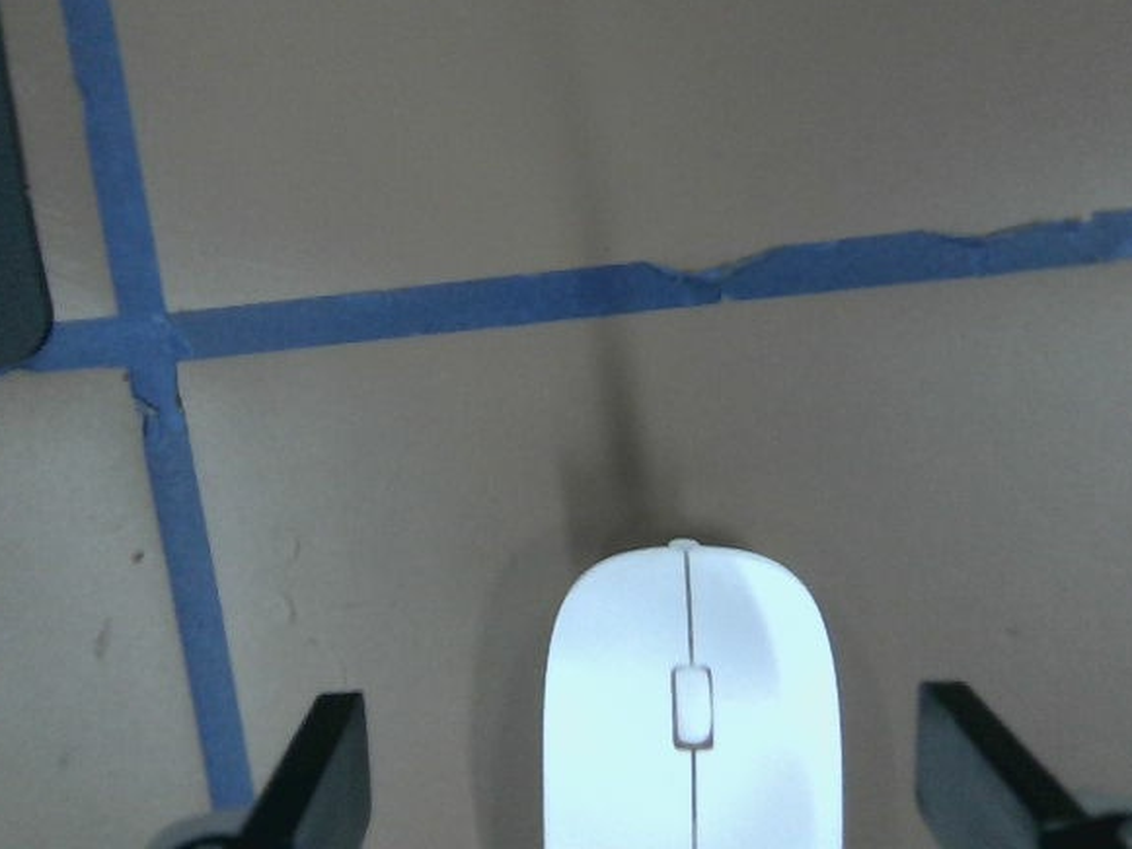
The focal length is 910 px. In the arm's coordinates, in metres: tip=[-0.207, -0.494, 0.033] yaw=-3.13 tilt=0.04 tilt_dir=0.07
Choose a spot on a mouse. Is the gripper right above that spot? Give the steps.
Mouse: at (692, 721)
Going straight down, the gripper lands at: (633, 676)
Gap right in the picture ≈ 0.011 m
Gap up in the picture ≈ -0.008 m
Picture right, in the arm's axes = (cos(yaw), sin(yaw)) = (cos(-3.13), sin(-3.13)) = (-1.000, -0.012)
Picture up, in the arm's axes = (-sin(yaw), cos(yaw)) = (0.012, -1.000)
Move = gap right * picture right + gap up * picture up = 0.011 * (-1.000, -0.012) + (-0.008) * (0.012, -1.000) = (-0.011, 0.008) m
Goal = tip + move = (-0.207, -0.494) + (-0.011, 0.008) = (-0.218, -0.486) m
Length of the move = sqrt((-0.011)^2 + 0.008^2) = 0.014 m
Lined up (within 0.02 m)? 0.014 < 0.02, so yes
